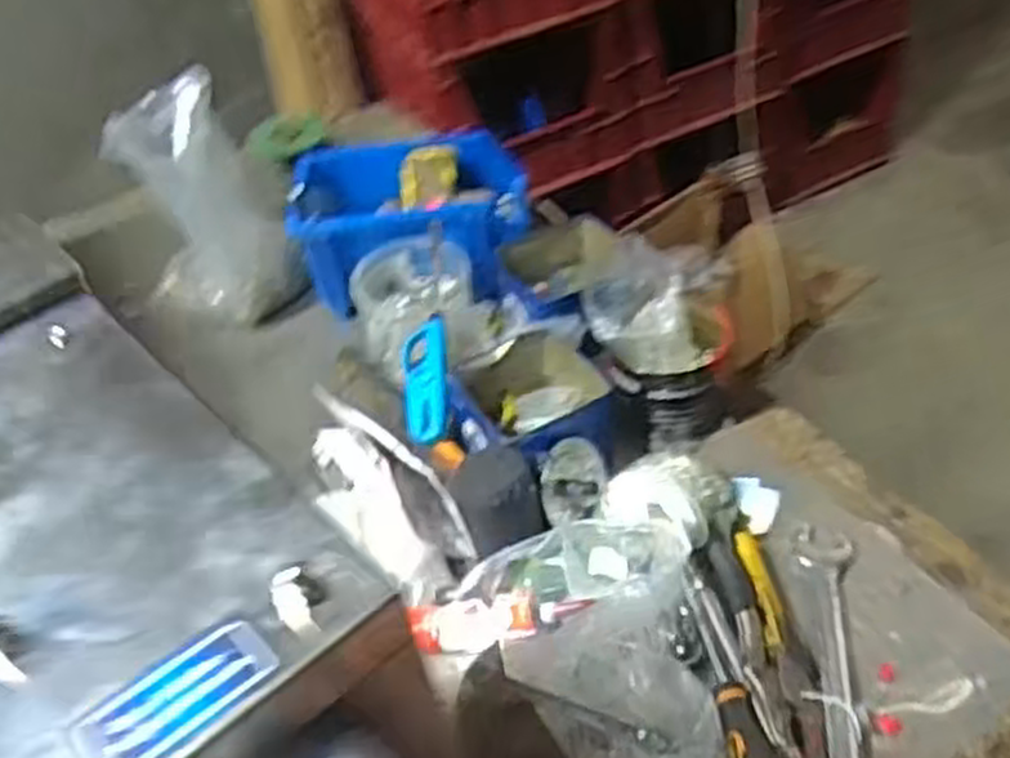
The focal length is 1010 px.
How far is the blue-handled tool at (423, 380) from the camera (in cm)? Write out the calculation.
Opposite edges: (425, 320), (430, 446)
Actual span parallel to the image plane ≈ 11.5 cm
Span in pixels = sqrt((430 - 425)^2 + (446 - 320)^2) = 126 px
Depth = focal length * actual span / span in pixels = 1010 * 11.5 / 126 = 92.2 cm
